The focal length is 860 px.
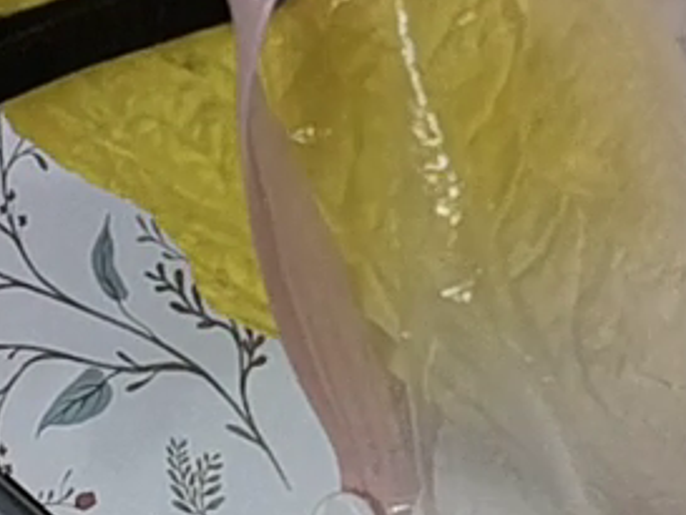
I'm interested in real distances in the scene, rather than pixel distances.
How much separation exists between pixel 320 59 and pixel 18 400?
20.3cm

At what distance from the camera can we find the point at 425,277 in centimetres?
13.3

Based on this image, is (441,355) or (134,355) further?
(134,355)

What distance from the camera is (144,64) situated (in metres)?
0.13

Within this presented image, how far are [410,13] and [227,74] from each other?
0.103 ft

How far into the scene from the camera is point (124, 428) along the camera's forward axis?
0.860 ft

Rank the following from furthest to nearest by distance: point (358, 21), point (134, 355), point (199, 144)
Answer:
point (134, 355) > point (199, 144) > point (358, 21)

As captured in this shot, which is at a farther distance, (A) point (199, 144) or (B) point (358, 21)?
(A) point (199, 144)

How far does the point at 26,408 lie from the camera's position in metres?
0.28

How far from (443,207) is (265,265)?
28 mm

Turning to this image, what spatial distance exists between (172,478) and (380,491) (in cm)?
11.5

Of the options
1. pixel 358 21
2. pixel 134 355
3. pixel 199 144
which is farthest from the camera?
pixel 134 355

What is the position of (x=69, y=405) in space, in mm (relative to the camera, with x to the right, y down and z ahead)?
(-90, 48, 270)

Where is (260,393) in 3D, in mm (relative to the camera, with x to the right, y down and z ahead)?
(-25, 40, 250)

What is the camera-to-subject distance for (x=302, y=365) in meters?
0.14

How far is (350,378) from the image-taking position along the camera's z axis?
0.14 m

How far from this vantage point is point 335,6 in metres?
0.12

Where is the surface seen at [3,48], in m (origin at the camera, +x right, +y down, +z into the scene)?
(-0.049, -0.030, 0.116)

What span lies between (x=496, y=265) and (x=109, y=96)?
0.224ft

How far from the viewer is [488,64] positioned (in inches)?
4.69

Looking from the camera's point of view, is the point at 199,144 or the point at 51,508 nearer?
the point at 199,144

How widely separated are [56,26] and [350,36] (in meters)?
0.04

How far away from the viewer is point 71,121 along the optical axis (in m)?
0.14
